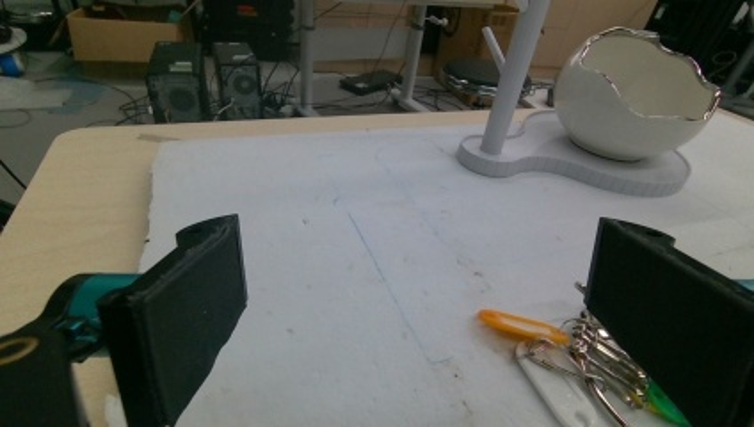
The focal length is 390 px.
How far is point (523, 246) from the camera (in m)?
0.277
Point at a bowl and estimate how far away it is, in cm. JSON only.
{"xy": [616, 118], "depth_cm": 33.8}
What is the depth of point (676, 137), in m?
0.338
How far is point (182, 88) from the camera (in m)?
1.287
